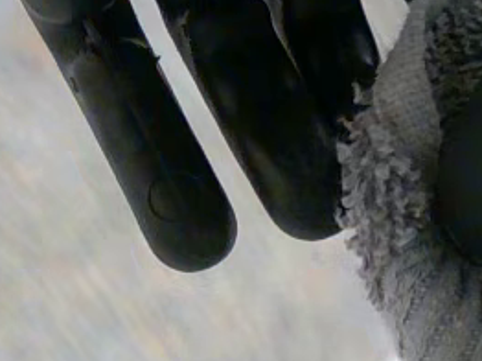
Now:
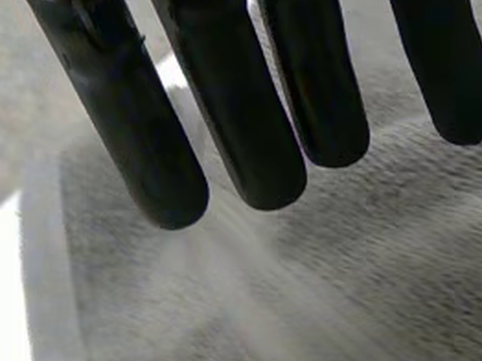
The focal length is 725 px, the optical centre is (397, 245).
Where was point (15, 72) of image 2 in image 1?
[313, 339]
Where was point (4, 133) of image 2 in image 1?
out of view
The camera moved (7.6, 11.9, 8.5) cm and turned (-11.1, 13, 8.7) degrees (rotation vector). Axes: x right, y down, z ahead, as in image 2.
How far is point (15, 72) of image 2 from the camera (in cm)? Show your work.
Same point in image 1: (313, 339)
Lens distortion: small
With the camera's turn undone = (313, 339) rotated by (11.1, -13, -8.7) degrees = (146, 224)
Disparity in y = 224 − 72 = 152 px
Pixels from centre = 224 − 245 = -21 px
Depth = (focal length × move down − pixels from centre × move ahead) / disparity = (725 × 11.9 − (-21) × 8.5) / 152 = (8627.5 − (-178.5)) / 152 = 8806 / 152 = 57.9 cm
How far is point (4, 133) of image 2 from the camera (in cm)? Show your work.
Same point in image 1: out of view, so can't triangulate
Depth ≈ 57.5 cm
